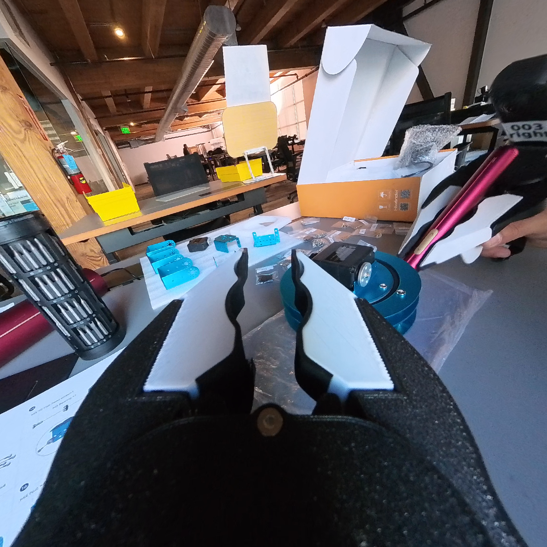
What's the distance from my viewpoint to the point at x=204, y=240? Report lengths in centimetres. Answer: 54.4 cm
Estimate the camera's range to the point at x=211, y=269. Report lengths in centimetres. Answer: 44.5 cm
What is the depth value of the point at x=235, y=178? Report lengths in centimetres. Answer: 154.0 cm
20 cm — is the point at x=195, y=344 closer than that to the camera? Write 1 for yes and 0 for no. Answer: 1
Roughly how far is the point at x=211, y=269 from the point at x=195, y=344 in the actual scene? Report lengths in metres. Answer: 0.384 m
